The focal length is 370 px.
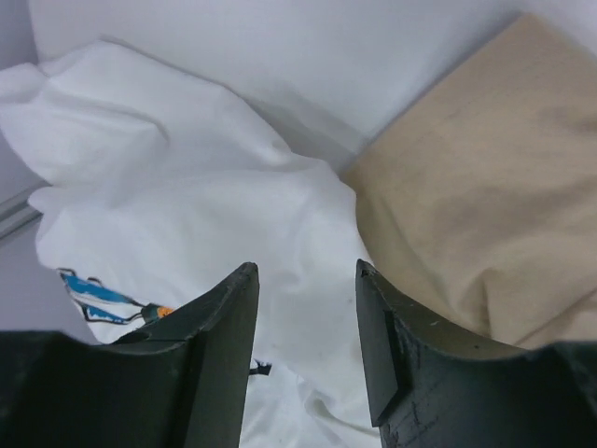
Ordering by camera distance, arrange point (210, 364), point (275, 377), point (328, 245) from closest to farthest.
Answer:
point (210, 364) → point (328, 245) → point (275, 377)

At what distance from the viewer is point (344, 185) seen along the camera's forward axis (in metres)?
0.20

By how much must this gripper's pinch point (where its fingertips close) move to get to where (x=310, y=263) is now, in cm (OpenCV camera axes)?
(0.3, 0.3, 6.2)

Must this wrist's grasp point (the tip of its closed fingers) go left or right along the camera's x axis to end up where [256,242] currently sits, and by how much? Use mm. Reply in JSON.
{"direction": "left", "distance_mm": 29}

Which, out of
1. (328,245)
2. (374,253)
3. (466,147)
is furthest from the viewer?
(374,253)

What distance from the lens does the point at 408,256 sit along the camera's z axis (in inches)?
9.56

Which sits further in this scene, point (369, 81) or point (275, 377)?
point (275, 377)

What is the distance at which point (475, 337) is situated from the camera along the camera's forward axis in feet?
0.25

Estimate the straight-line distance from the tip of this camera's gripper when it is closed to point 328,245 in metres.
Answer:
0.06

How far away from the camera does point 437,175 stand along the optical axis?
196 mm

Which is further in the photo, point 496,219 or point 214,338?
point 496,219

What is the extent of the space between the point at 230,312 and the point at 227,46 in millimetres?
176

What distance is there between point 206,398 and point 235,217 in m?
0.15

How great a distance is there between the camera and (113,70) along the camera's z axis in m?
0.26

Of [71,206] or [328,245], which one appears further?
[71,206]

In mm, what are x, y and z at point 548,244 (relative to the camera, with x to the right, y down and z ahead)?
(128, 10, 188)

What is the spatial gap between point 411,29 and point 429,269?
0.15 metres

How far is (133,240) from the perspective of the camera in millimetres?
233

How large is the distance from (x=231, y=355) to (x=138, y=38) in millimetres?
238

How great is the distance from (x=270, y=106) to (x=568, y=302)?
20.8 centimetres

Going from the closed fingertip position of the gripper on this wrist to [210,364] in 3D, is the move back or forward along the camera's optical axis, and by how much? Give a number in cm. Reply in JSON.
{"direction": "back", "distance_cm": 7.1}

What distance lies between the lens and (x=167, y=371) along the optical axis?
0.06m

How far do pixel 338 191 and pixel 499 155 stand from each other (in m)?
0.08

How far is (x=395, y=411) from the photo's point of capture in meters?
0.08

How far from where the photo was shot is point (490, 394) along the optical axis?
0.04 m

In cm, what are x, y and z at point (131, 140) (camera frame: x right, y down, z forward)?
(-13.2, -6.5, 27.9)

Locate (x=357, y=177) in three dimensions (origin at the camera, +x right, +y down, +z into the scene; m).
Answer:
(0.033, -0.029, 0.223)
